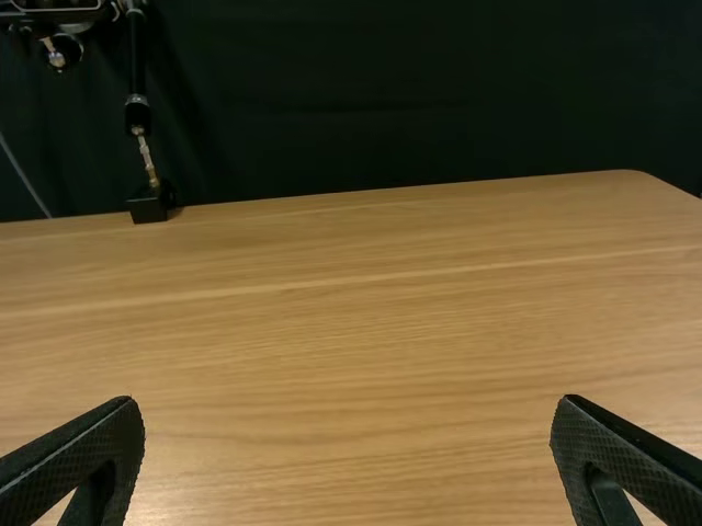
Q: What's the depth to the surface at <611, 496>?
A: It's about 0.079 meters away.
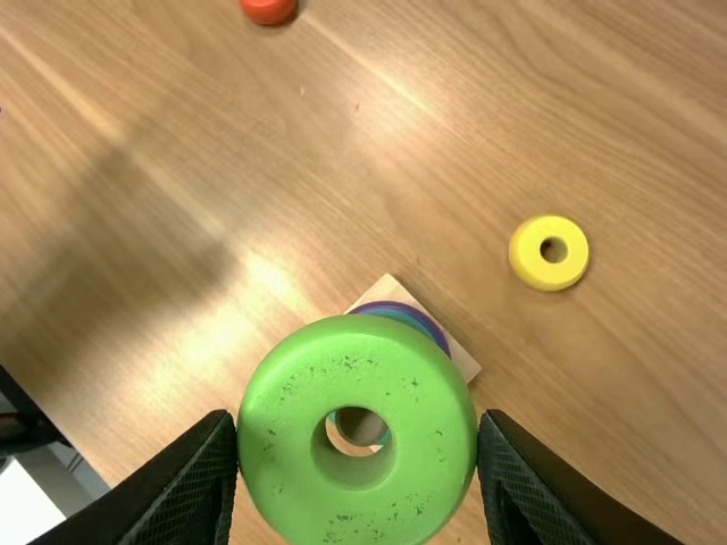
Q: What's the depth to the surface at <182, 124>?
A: It's about 0.330 meters away.
